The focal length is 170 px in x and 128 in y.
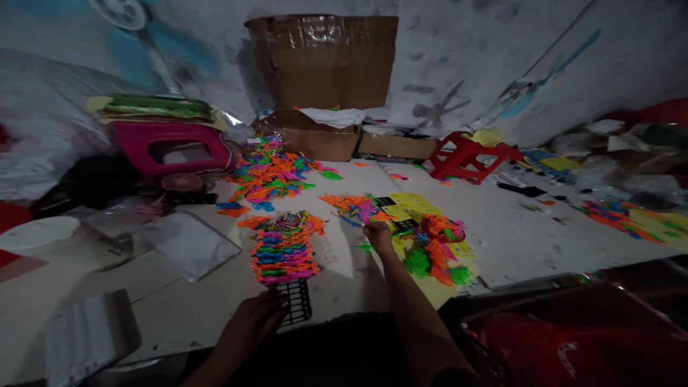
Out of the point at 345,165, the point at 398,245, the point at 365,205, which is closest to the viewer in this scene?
the point at 398,245

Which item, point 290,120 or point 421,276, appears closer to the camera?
point 421,276

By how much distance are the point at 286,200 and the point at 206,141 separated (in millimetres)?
399

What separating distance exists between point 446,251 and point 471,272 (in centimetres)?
9.2

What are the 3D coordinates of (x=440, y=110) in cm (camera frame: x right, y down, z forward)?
(69.9, -73.8, 114.1)

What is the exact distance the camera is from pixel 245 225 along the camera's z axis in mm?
525

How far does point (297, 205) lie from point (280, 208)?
62 millimetres

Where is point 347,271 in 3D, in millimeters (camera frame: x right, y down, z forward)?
(30, 275, 457)

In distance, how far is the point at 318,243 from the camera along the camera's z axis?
0.513 meters

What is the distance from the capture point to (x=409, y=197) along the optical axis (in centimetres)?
79.1

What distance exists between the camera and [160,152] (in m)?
0.820

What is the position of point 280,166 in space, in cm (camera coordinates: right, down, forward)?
(-23.2, -15.2, 70.3)

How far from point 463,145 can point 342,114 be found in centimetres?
67.3

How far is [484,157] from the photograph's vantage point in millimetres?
1401

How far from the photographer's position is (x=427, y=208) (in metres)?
0.741

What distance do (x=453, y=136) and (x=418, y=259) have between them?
0.913m

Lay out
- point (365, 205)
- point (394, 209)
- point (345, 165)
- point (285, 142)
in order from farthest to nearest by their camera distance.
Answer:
point (345, 165), point (285, 142), point (394, 209), point (365, 205)

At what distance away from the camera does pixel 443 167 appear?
1.007m

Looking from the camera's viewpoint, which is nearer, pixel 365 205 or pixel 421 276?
pixel 421 276

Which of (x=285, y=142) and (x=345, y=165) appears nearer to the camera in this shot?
(x=285, y=142)

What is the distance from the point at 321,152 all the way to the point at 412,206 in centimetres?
57.5

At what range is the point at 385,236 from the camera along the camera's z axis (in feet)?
1.451

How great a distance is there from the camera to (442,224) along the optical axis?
0.564m
